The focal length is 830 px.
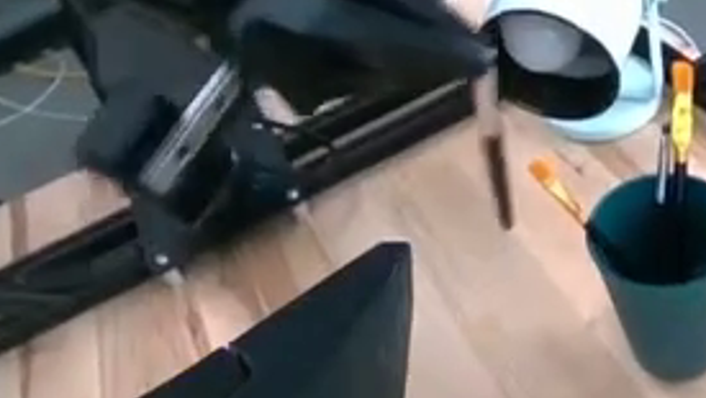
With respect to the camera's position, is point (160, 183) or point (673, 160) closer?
point (160, 183)

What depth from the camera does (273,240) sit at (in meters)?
0.675

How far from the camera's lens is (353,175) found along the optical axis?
69.9 centimetres

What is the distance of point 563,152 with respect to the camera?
63.7 cm

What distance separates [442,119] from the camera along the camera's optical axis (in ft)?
2.313

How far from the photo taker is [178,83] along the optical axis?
285 mm

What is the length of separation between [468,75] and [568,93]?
0.346 metres

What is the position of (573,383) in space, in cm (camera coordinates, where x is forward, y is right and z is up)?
(49.9, 13.4, -11.2)

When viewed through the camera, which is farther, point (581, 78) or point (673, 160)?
point (581, 78)

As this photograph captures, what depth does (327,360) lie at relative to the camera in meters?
0.074

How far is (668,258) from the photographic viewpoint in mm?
464

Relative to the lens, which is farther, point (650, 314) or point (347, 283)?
point (650, 314)

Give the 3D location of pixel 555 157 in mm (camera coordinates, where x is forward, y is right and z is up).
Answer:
(635, 159, 32)

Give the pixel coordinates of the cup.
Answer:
[666, 268]

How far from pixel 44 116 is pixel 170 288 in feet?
6.624

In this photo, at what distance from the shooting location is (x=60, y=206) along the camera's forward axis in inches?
31.15

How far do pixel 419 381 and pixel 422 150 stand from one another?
220 mm

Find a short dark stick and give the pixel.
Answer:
[499,178]
